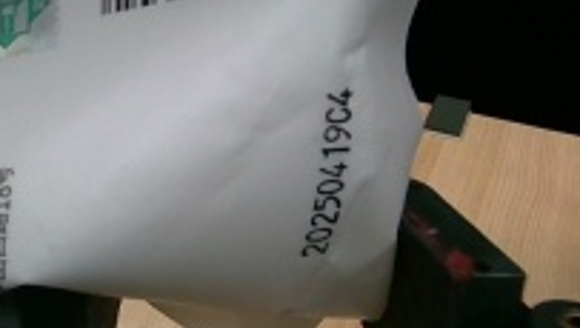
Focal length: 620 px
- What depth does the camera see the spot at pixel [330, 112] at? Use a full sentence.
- Along the camera's viewing axis, the spot at pixel [330, 112] is 6.5 centimetres out.
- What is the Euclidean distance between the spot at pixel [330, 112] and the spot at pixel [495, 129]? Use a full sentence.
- The spot at pixel [330, 112] and the spot at pixel [495, 129] sit about 33.2 centimetres from each other.
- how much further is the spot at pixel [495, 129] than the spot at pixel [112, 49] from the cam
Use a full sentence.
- The front-to-back separation from the spot at pixel [112, 49] back to the spot at pixel [495, 129] is 31.4 centimetres.
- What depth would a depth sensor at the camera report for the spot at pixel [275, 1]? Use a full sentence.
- The camera is separated from the spot at pixel [275, 1] by 6.4 centimetres.
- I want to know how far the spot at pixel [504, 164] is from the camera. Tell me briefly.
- The spot at pixel [504, 164] sits 34.7 centimetres from the camera.
